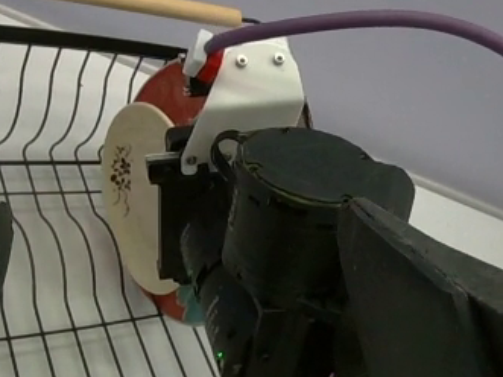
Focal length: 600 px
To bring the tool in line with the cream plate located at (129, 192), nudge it left.
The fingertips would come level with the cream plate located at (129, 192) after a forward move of 0.208 metres.
